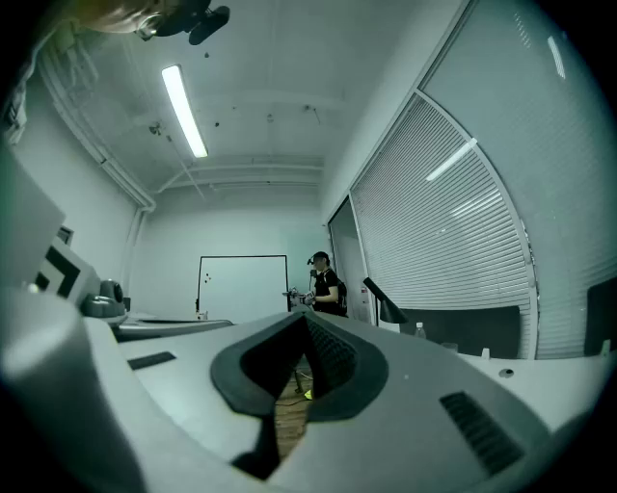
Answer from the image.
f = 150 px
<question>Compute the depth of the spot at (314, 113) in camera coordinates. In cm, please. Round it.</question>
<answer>Around 164cm.</answer>
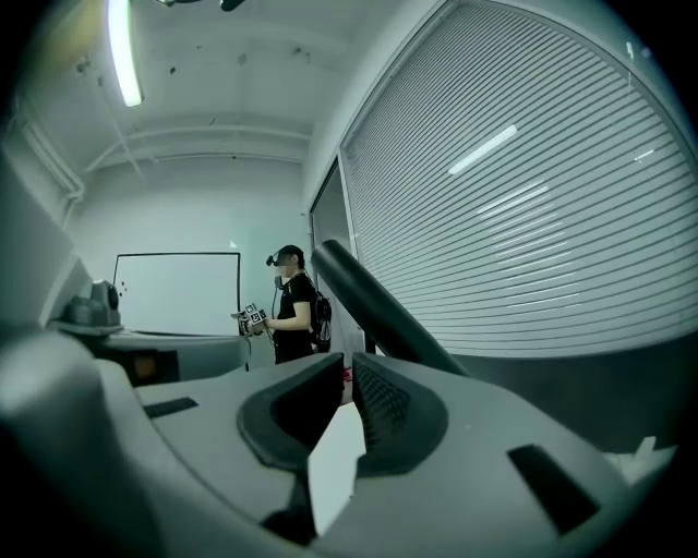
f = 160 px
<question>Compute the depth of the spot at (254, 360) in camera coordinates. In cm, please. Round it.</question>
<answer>Around 136cm.</answer>
